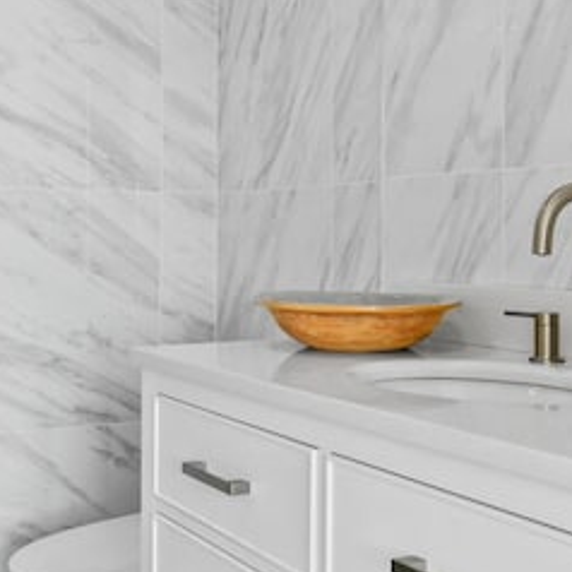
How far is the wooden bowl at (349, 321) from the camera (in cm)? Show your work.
Edges: (263, 305), (457, 307)
True size ≈ 30.7 cm
Apparent size = √((457 - 263)² + (307 - 305)²) = 194 px
Focal length ≈ 1170 px
Distance = focal length × true size / apparent size = 1170 × 30.7 / 194 = 185.1 cm
